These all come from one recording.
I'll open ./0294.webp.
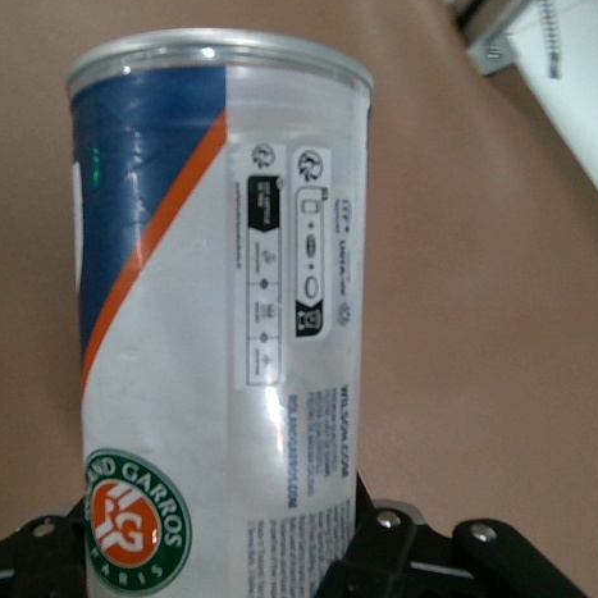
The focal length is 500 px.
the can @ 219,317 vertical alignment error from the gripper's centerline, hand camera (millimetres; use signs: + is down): -63
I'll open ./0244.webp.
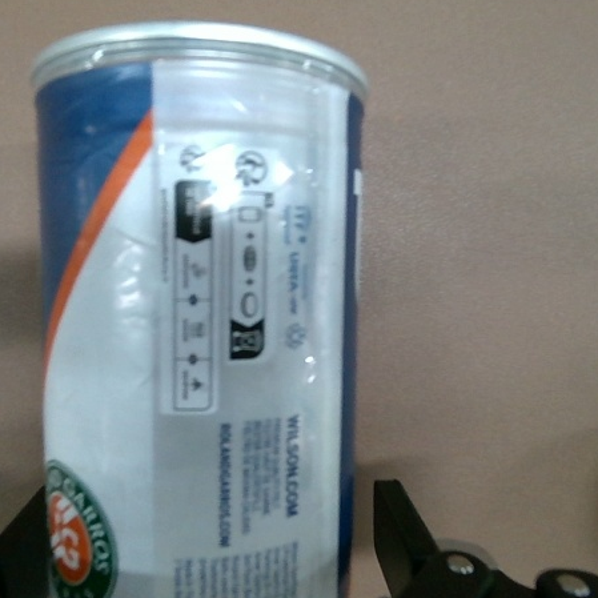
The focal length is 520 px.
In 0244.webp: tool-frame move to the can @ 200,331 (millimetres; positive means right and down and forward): 0, -63, -62
